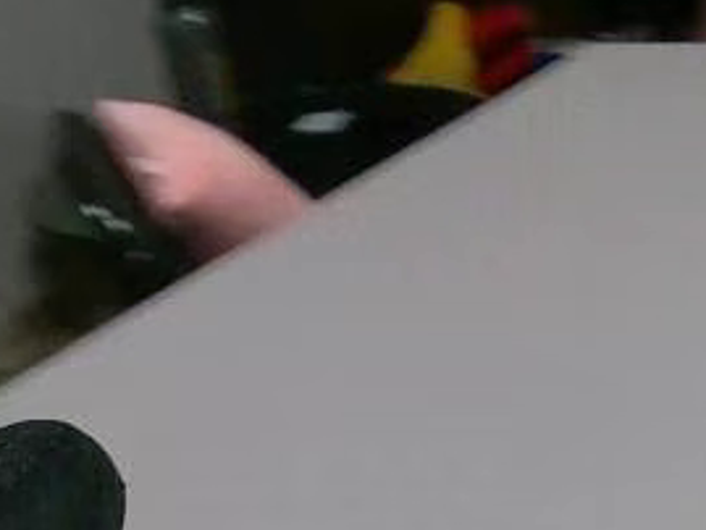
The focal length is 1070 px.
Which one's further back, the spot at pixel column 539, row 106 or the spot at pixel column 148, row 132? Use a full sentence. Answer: For the spot at pixel column 539, row 106 versus the spot at pixel column 148, row 132, the deeper object is the spot at pixel column 148, row 132.
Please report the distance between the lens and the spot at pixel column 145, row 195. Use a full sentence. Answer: From the viewpoint of this photo, the spot at pixel column 145, row 195 is 93.3 centimetres away.
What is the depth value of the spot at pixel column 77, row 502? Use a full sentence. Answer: The depth of the spot at pixel column 77, row 502 is 8.7 centimetres.
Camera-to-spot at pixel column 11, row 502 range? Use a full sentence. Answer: In camera coordinates, the spot at pixel column 11, row 502 has a depth of 7.6 centimetres.
